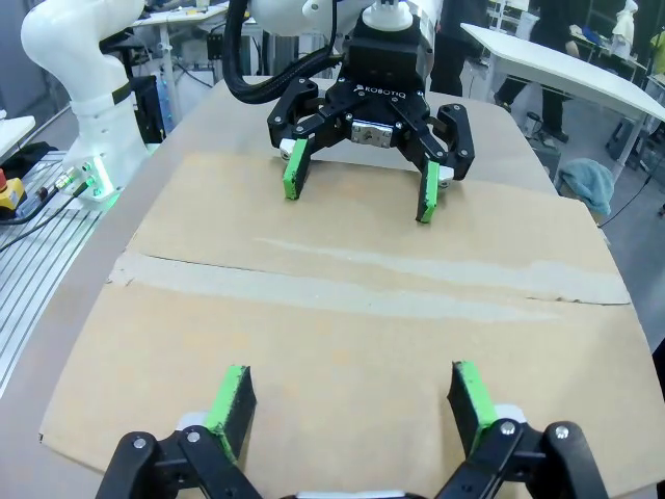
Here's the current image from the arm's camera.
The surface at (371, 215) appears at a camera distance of 27 centimeters.
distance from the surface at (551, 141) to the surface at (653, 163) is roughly 221 centimeters
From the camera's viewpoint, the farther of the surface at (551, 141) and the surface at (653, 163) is the surface at (653, 163).
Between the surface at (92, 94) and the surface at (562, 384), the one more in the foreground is the surface at (562, 384).
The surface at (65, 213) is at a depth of 58 centimeters.
